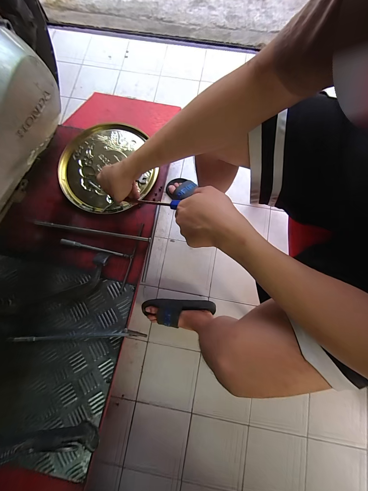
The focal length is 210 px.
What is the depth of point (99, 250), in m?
0.508
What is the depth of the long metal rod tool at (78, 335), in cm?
46.9
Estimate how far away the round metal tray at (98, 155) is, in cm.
55.9
